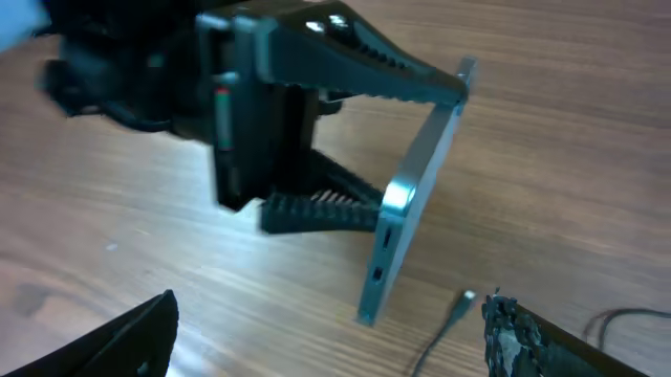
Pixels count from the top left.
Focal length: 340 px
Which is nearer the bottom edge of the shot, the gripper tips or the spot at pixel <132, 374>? the spot at pixel <132, 374>
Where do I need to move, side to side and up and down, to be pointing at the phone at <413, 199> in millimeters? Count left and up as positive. [-23, 28]
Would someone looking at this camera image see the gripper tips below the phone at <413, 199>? yes
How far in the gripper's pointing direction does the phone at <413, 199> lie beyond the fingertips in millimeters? 15
